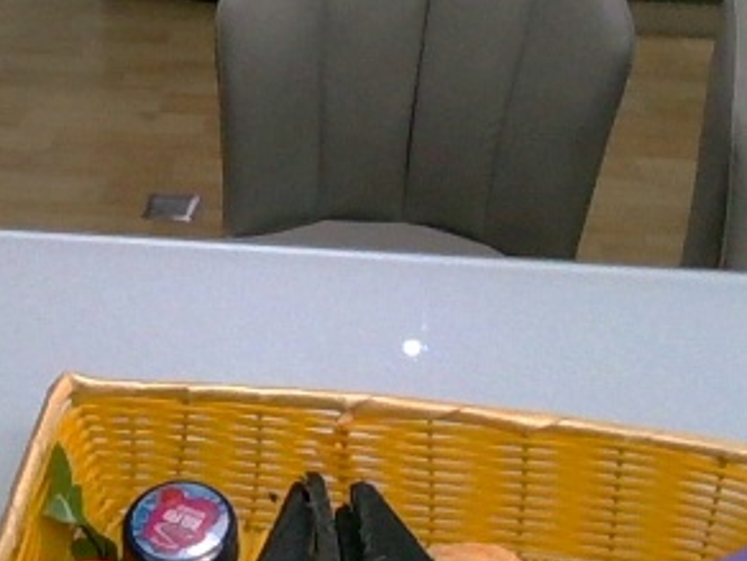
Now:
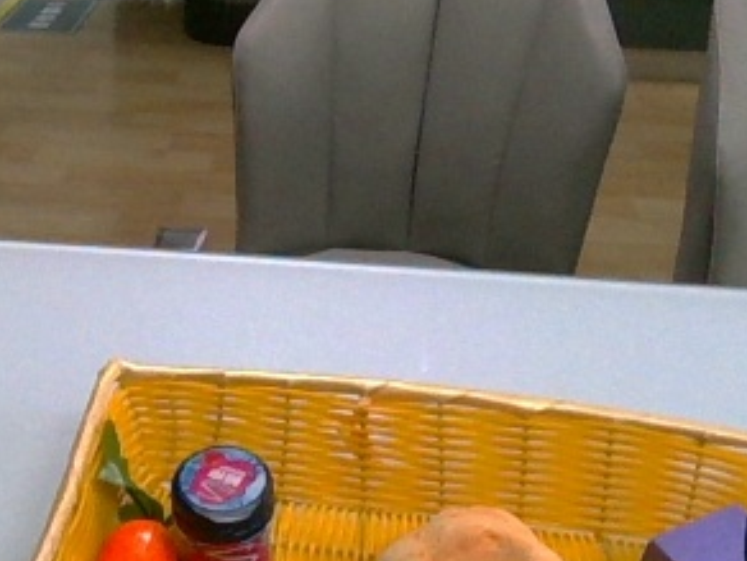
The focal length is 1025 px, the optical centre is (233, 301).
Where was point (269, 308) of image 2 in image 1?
[248, 300]
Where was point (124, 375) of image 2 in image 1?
[76, 391]
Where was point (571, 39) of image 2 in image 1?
out of view
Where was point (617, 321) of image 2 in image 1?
[626, 310]
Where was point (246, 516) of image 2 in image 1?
out of view
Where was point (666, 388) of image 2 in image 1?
[679, 387]
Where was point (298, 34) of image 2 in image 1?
out of view
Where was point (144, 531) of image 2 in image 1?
out of view
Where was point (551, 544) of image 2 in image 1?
out of view
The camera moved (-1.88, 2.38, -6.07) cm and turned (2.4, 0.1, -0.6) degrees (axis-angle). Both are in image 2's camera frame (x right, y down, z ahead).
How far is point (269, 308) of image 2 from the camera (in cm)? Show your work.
In image 1: (248, 300)
Lens distortion: small
Without the rotation = (248, 300) rotated by (-2.4, -0.1, 0.6) degrees = (246, 343)
Parallax in y = 343 - 308 = 35 px
Pixels from centre = 343 - 301 = 42 px
Depth = (focal length * move down - pixels from centre * move ahead) / parallax = (1025 * 2.38 - 42 * (-6.07)) / 35 = (2439.5 - (-254.94)) / 35 = 2694.44 / 35 = 77.0 cm
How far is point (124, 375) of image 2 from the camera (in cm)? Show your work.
In image 1: (76, 391)
Lens distortion: small
Without the rotation = (76, 391) rotated by (-2.4, -0.1, 0.6) degrees = (72, 433)
Parallax in y = 433 - 375 = 58 px
Pixels from centre = 433 - 301 = 132 px
Depth = (focal length * move down - pixels from centre * move ahead) / parallax = (1025 * 2.38 - 132 * (-6.07)) / 58 = (2439.5 - (-801.24)) / 58 = 3240.74 / 58 = 55.9 cm
